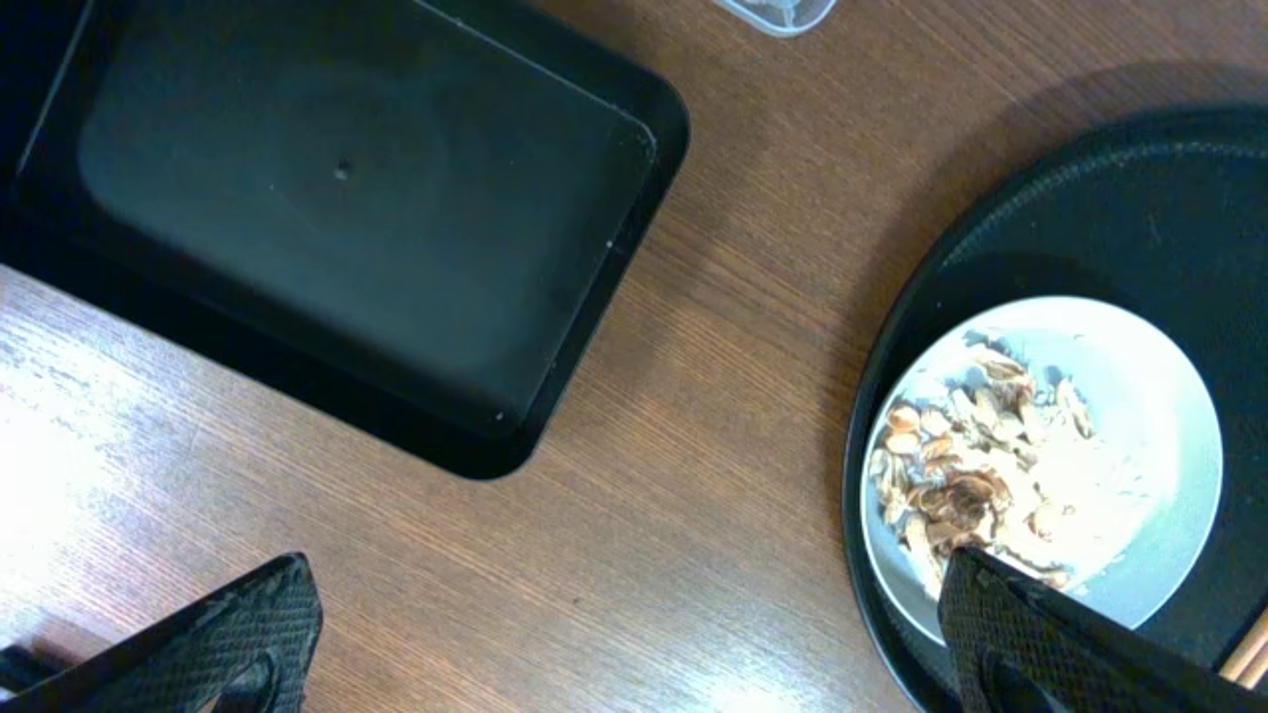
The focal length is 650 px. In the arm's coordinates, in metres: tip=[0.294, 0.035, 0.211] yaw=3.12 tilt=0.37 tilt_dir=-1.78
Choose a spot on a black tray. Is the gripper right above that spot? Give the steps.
Black tray: at (341, 185)
Spot straight below the gripper: (601, 386)
Error right in the picture ≈ -0.119 m
Error up in the picture ≈ 0.092 m
Picture right, in the arm's axes = (cos(yaw), sin(yaw)) = (cos(3.12), sin(3.12)) = (-1.000, 0.022)
Picture up, in the arm's axes = (-sin(yaw), cos(yaw)) = (-0.022, -1.000)
Move = error right · picture right + error up · picture up = -0.119 · (-1.000, 0.022) + 0.092 · (-0.022, -1.000) = (0.117, -0.095) m
Goal = tip + move = (0.294, 0.035) + (0.117, -0.095) = (0.411, -0.060) m
Length of the move = √(0.117² + (-0.095)²) = 0.151 m
Lined up (within 0.02 m)? 0.151 ≥ 0.02, so no
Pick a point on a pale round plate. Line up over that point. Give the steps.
Pale round plate: at (1076, 337)
Spot straight below the gripper: (601, 386)
Error right in the picture ≈ 0.239 m
Error up in the picture ≈ 0.027 m
Picture right, in the arm's axes = (cos(yaw), sin(yaw)) = (cos(3.12), sin(3.12)) = (-1.000, 0.022)
Picture up, in the arm's axes = (-sin(yaw), cos(yaw)) = (-0.022, -1.000)
Move = error right · picture right + error up · picture up = 0.239 · (-1.000, 0.022) + 0.027 · (-0.022, -1.000) = (-0.240, -0.022) m
Goal = tip + move = (0.294, 0.035) + (-0.240, -0.022) = (0.054, 0.013) m
Length of the move = √((-0.240)² + (-0.022)²) = 0.241 m
Lined up already (within 0.02 m)? 0.241 ≥ 0.02, so no
